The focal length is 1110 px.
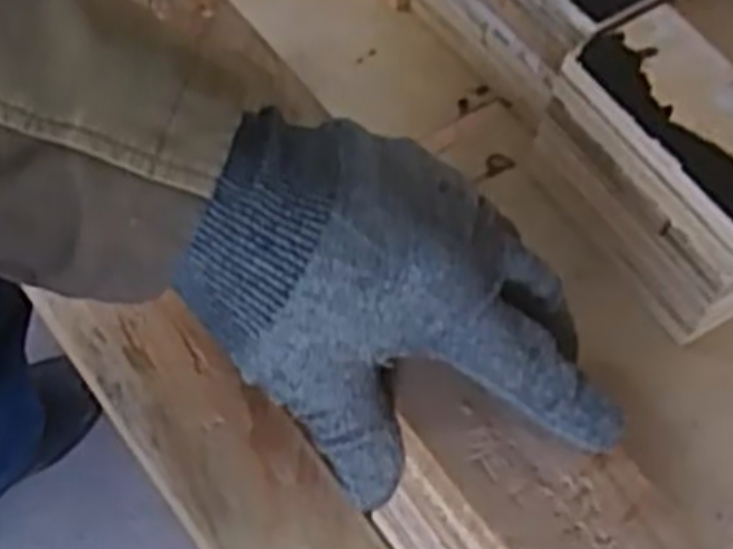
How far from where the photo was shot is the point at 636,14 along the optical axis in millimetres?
507

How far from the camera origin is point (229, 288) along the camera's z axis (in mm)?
341

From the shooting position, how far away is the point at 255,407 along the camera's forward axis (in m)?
0.47

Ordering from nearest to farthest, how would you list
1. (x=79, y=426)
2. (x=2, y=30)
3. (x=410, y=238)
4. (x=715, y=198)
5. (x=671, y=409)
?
(x=2, y=30) < (x=410, y=238) < (x=715, y=198) < (x=671, y=409) < (x=79, y=426)

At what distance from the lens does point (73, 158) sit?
0.32 metres

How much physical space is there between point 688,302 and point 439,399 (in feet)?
0.54

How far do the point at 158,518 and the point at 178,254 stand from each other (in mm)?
783

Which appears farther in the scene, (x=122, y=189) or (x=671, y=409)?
(x=671, y=409)

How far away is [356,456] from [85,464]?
77.6cm

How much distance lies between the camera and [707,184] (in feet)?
1.50

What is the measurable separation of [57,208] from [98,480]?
811 mm

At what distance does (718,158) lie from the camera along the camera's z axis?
0.46 meters

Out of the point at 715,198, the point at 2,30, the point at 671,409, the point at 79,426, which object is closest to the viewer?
the point at 2,30

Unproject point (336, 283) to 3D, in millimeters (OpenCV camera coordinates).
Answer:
(-9, 3, 339)

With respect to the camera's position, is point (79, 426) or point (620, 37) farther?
point (79, 426)

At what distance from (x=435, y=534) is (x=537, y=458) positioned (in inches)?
1.96

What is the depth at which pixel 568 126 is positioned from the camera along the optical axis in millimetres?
511

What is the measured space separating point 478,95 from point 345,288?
276 mm

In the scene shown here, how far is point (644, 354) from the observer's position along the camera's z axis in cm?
51.7

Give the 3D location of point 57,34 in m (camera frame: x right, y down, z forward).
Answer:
(-0.091, -0.071, 0.322)

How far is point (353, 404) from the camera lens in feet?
1.20

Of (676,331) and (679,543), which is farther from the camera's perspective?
(676,331)

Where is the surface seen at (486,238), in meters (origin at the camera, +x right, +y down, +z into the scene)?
(0.038, -0.011, 0.363)
